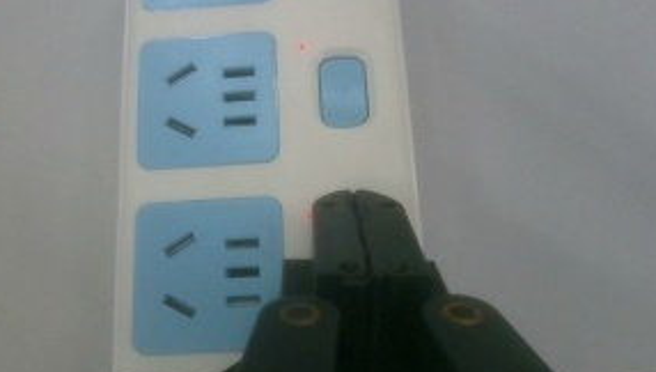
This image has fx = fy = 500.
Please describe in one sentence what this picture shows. A black robotic gripper is positioned over a white power strip with light blue socket panels and a blue switch, set against a plain greyish background.
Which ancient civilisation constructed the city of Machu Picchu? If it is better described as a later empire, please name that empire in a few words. The Inca Empire
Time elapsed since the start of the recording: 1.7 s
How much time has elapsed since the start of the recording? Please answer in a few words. 1.7 seconds
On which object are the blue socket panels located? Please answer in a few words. On a white power strip.
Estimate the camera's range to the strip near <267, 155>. ~11.7 cm
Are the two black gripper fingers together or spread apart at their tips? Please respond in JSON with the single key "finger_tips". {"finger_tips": "together"}
